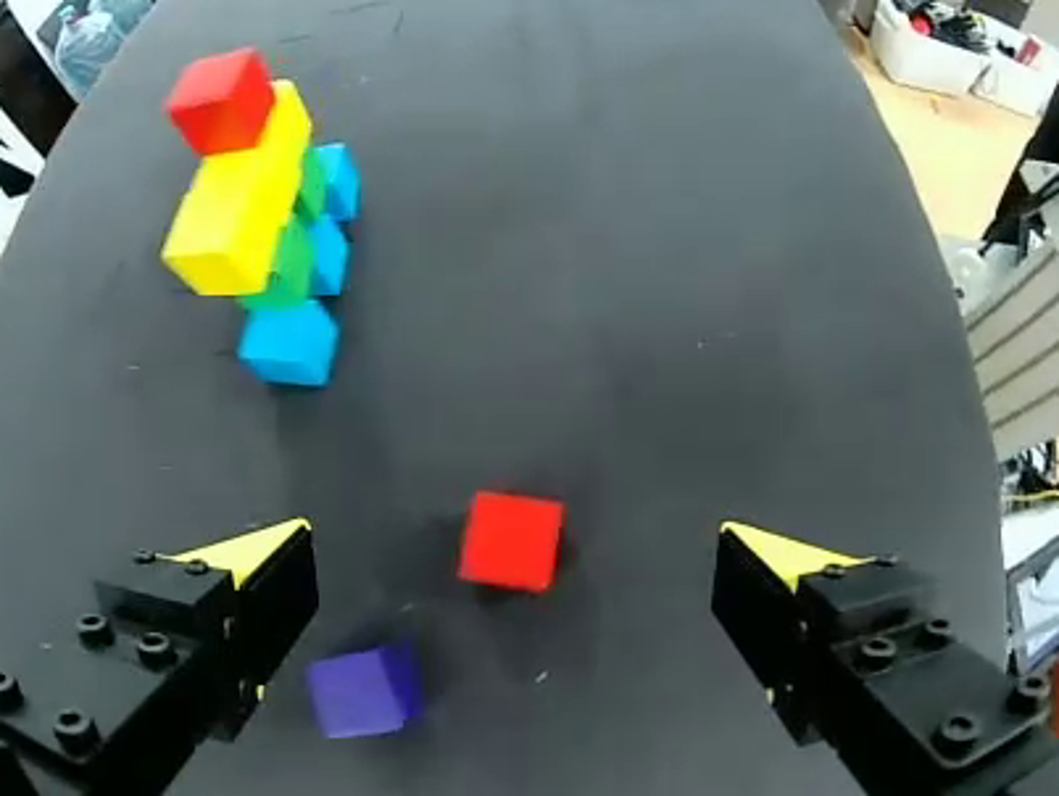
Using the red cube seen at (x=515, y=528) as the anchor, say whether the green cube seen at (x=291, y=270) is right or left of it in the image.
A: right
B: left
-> B: left
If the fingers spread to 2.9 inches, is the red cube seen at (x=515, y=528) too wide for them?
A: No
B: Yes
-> A: No
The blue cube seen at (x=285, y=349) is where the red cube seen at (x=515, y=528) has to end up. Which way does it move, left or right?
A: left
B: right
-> A: left
